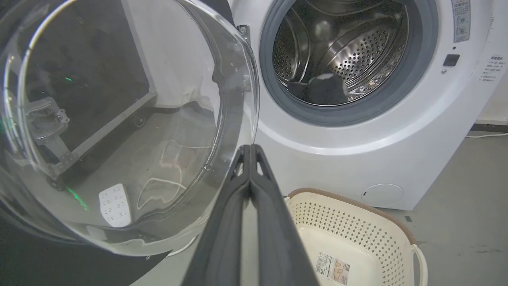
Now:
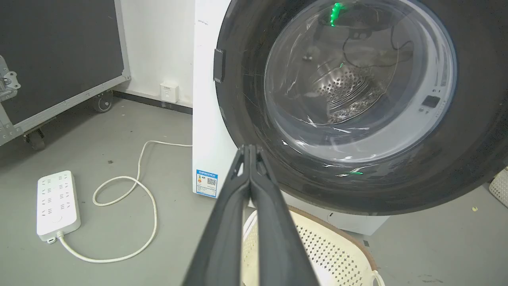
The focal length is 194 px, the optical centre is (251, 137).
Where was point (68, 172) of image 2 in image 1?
[120, 185]
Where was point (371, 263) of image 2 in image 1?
[409, 237]
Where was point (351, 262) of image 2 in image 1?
[389, 238]
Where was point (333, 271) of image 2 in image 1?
[373, 249]
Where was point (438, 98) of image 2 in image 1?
[457, 55]
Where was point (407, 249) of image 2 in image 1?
[456, 220]
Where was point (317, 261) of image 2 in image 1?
[355, 241]
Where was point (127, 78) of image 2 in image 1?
[154, 94]
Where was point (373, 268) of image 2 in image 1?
[412, 242]
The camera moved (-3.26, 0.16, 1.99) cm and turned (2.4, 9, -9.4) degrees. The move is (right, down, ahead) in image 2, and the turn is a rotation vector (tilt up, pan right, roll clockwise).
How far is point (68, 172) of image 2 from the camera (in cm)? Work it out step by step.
Match in image 1: (120, 185)
Lens distortion: too large to triangulate
Depth by eye ≈ 65.6 cm
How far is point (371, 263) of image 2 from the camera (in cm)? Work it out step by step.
Match in image 1: (409, 237)
Lens distortion: too large to triangulate
Depth by eye ≈ 43.0 cm
